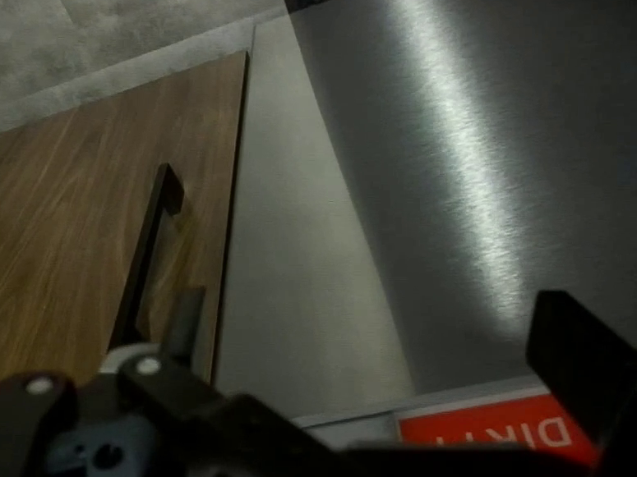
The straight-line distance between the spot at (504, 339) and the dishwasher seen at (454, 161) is 158 mm.
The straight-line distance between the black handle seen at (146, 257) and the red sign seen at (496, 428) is 267 mm.
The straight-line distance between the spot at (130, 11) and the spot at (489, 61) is 530 mm.
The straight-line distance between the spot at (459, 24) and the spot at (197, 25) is 403 mm.
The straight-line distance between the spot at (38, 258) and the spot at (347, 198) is 294 mm.
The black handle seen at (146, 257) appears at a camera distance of 427 mm.
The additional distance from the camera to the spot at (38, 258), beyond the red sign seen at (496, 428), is 263 mm.
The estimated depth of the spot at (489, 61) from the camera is 514 mm.
